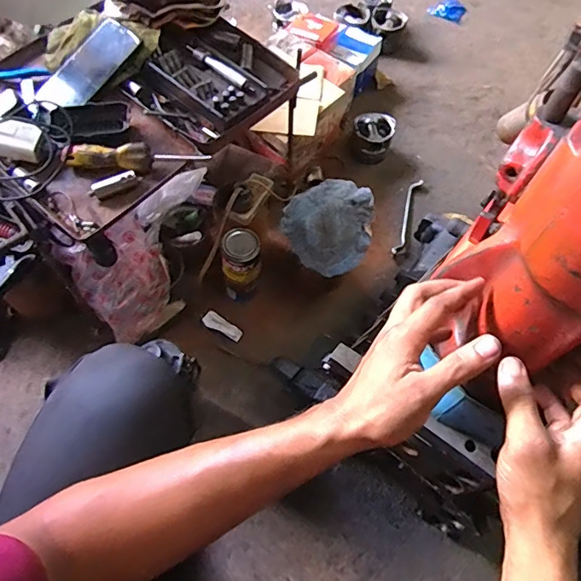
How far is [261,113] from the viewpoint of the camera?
715 millimetres

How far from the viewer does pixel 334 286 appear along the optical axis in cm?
102.4

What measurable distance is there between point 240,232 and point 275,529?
1.645ft

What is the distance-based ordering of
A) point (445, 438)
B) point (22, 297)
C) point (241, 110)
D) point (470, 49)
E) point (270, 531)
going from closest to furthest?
point (445, 438) < point (241, 110) < point (270, 531) < point (22, 297) < point (470, 49)

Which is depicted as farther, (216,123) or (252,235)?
(252,235)

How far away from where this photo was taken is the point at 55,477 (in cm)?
42.2

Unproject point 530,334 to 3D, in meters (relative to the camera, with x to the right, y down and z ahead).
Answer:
(0.181, 0.033, 0.371)

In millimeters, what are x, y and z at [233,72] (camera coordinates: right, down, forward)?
(-84, -321, 722)

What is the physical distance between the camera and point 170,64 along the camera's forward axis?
72.3cm

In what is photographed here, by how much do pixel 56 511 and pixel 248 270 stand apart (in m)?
0.579

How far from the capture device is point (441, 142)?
4.130 ft

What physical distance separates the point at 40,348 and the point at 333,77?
2.652 feet

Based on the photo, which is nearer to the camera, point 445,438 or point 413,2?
point 445,438

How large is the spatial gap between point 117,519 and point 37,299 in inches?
27.01

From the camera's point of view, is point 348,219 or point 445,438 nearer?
point 445,438

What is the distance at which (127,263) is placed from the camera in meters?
0.871

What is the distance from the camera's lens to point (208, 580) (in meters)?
0.751

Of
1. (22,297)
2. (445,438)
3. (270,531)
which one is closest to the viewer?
(445,438)

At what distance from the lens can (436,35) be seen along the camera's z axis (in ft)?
4.686

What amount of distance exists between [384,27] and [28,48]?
923mm

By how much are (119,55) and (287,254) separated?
0.485m

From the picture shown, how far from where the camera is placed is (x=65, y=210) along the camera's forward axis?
64.5 cm

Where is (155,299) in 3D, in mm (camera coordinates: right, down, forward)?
(-240, 17, 875)
